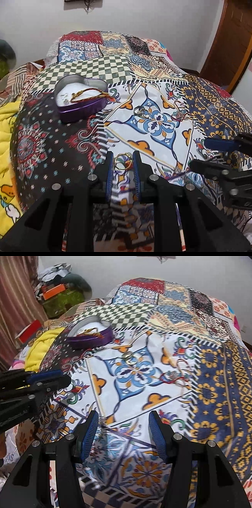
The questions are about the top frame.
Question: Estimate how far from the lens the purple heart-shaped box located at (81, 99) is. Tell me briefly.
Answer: The purple heart-shaped box located at (81, 99) is at a depth of 167 millimeters.

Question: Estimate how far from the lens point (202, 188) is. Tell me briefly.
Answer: Point (202, 188) is at a depth of 130 millimeters.

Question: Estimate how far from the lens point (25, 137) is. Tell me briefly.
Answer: Point (25, 137) is at a depth of 153 millimeters.

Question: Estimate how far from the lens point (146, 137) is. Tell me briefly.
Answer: Point (146, 137) is at a depth of 181 millimeters.

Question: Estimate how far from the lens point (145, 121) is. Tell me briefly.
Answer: Point (145, 121) is at a depth of 199 millimeters.

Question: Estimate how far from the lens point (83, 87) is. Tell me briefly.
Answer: Point (83, 87) is at a depth of 209 millimeters.

